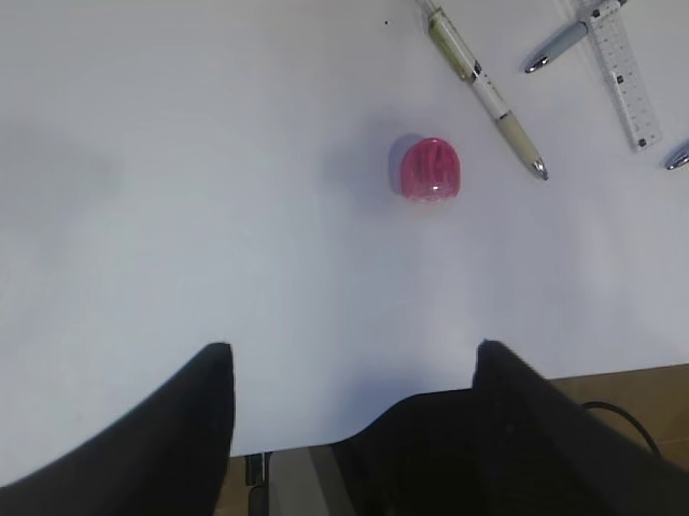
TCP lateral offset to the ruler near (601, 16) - 17.8 centimetres right
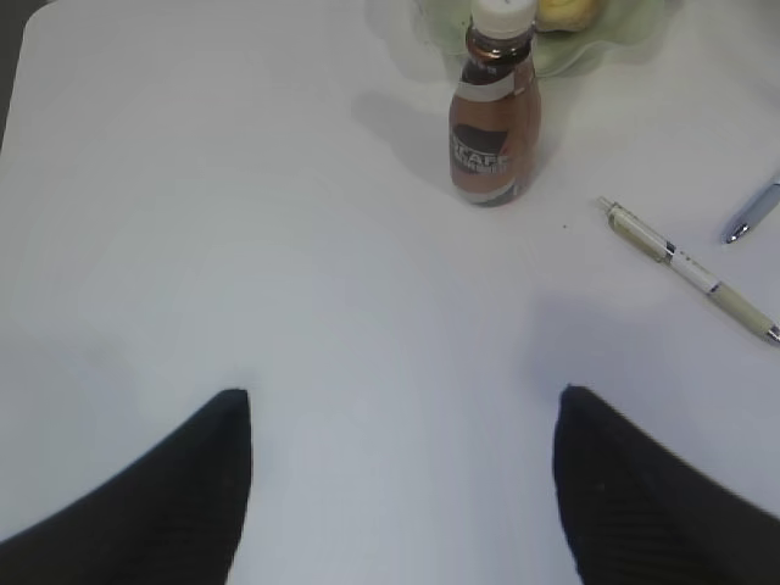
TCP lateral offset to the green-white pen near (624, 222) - 15.6 centimetres right
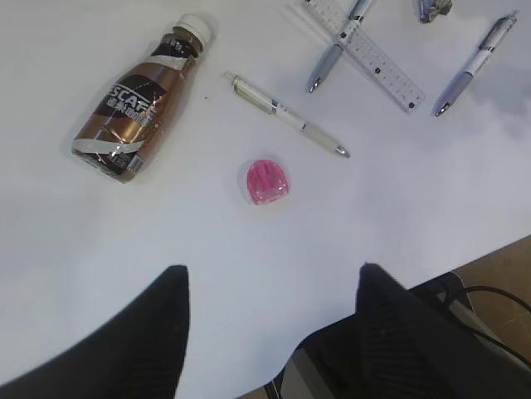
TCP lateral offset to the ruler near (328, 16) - 6.0 centimetres right
